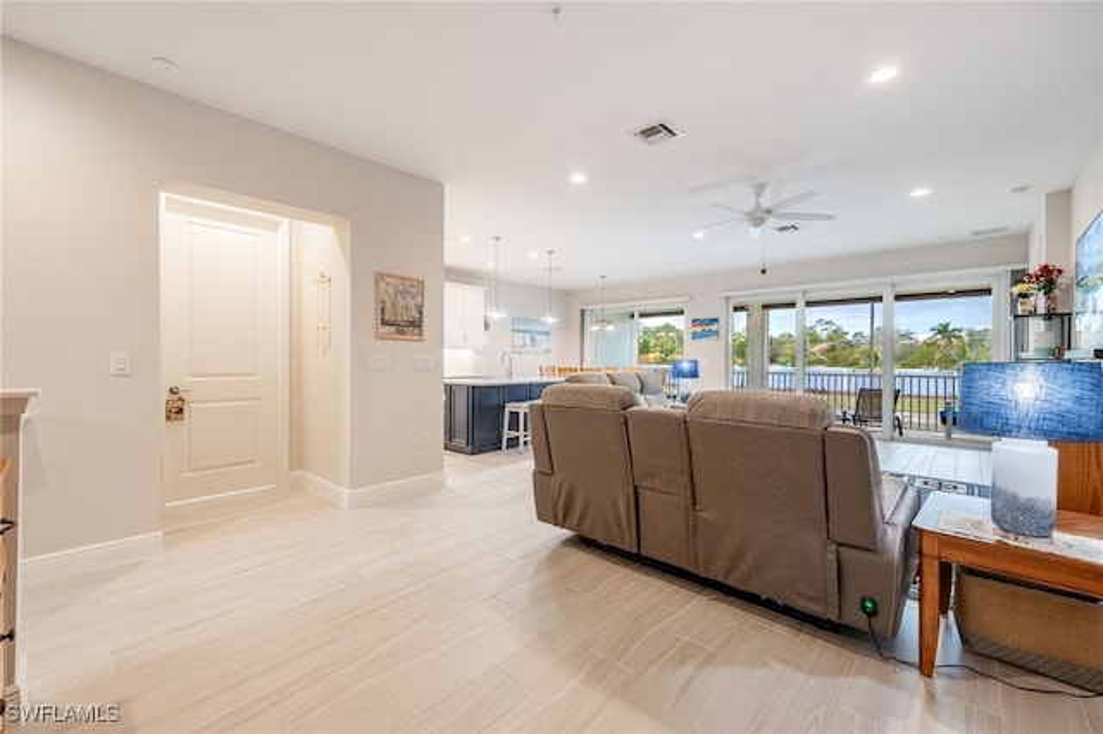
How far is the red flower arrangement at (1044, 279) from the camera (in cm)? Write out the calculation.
Endpoints: (1023, 276), (1063, 276)
Actual size ≈ 33.6 cm
Size in pixels = 1063 - 1023 = 40 px
Focal length ≈ 470 px
Depth = focal length * actual size / size in pixels = 470 * 33.6 / 40 = 394.8 cm
